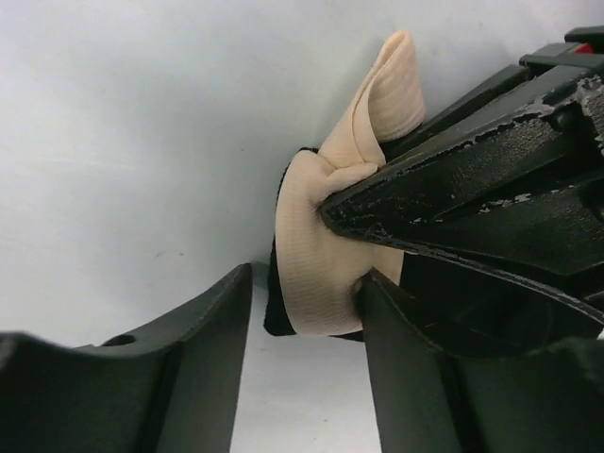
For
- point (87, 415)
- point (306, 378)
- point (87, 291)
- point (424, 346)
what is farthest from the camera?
point (306, 378)

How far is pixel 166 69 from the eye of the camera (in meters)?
0.116

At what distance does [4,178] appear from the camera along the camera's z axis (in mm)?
113

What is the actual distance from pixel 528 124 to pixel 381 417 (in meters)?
0.087

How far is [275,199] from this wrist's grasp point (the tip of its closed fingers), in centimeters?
3.1

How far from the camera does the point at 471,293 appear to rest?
16.8cm

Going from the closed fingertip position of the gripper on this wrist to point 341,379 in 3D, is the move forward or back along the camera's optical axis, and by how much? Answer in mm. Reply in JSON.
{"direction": "forward", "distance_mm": 52}

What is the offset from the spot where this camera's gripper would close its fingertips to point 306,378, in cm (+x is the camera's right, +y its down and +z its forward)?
(0.1, 6.2, 4.3)

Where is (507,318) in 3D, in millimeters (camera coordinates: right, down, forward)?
(94, 42, 172)

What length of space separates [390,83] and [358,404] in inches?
7.01

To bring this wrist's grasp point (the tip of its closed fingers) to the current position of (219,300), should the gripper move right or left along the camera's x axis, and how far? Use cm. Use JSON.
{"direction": "left", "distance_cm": 2.3}

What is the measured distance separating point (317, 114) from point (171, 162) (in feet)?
0.183

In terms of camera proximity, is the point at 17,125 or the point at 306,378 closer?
the point at 17,125

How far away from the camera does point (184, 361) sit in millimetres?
69

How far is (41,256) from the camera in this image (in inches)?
4.95

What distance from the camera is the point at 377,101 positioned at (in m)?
0.126

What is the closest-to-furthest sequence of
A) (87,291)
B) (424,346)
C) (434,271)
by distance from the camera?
(424,346) < (87,291) < (434,271)

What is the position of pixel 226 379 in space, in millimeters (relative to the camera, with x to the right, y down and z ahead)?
(-23, 42, 103)

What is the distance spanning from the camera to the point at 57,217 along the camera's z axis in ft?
0.402

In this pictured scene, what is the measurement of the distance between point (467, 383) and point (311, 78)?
11.3 cm

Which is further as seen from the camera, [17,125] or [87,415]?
[17,125]

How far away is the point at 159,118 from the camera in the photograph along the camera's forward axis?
12.1 centimetres

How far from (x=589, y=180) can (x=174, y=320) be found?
108 mm

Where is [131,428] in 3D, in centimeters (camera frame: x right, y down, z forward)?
(-2.7, 3.1, 5.6)

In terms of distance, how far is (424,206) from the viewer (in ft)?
0.359

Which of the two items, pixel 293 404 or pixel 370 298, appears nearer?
pixel 370 298

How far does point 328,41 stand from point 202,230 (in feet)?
0.272
